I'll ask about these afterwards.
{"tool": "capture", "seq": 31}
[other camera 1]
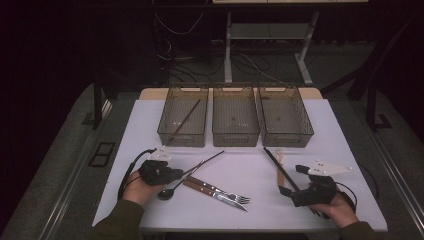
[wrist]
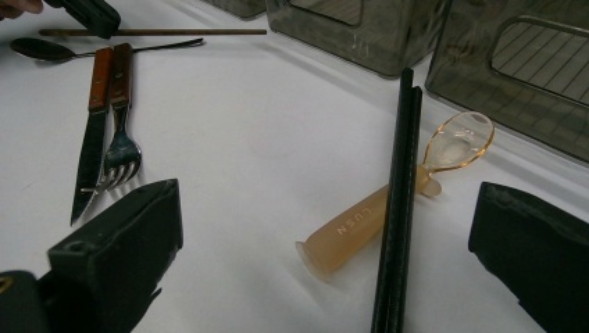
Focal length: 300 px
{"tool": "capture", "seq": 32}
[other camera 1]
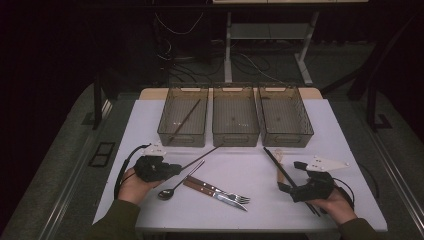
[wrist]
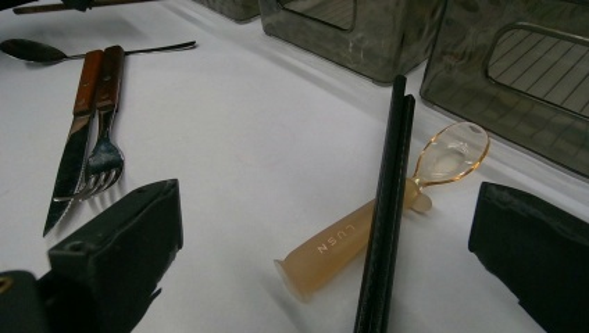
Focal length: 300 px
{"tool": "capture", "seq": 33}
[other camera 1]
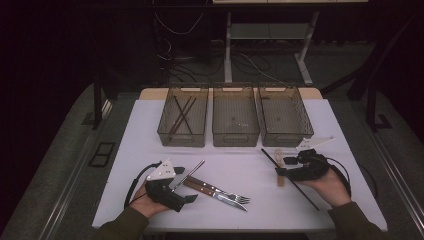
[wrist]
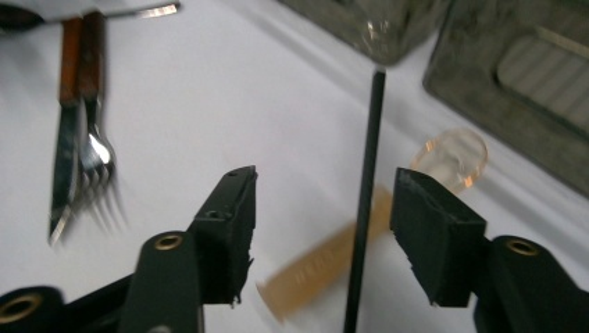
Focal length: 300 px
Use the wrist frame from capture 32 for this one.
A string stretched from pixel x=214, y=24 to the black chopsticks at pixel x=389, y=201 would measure twenty-eight centimetres.
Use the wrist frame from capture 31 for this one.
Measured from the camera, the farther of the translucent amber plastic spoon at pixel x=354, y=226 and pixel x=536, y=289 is the translucent amber plastic spoon at pixel x=354, y=226.
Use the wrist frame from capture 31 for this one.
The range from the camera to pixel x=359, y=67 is twenty-four centimetres.
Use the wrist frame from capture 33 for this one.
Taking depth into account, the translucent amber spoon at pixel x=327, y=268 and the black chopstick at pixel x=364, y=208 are three centimetres apart.
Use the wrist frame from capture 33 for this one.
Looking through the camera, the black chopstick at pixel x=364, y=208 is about fourteen centimetres away.
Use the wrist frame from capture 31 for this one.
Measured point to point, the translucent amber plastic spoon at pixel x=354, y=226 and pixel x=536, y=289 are seven centimetres apart.
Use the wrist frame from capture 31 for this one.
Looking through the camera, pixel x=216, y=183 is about eighteen centimetres away.
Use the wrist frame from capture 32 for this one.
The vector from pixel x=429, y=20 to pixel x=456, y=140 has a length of nine centimetres.
